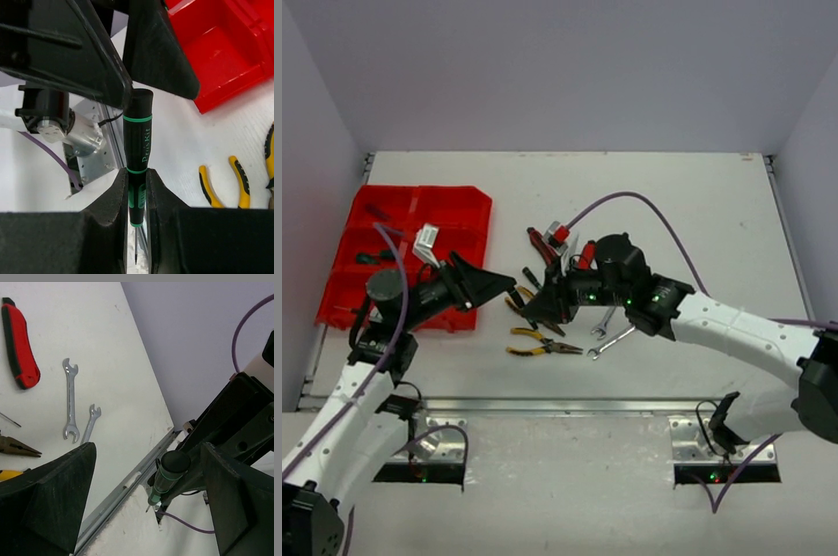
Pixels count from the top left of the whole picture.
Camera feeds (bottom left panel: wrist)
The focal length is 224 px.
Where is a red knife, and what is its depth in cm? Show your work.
Location: (20, 342)
Edges: (6, 345), (28, 339)
Apparent size = √((28 - 6)² + (345 - 339)²) = 23 px
Real size ≈ 3.5 cm
Distance from the camera = focal length · real size / apparent size = 224 · 3.5 / 23 = 34.1 cm
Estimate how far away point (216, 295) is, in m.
0.718
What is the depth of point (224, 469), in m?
0.098
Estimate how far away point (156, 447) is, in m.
0.681
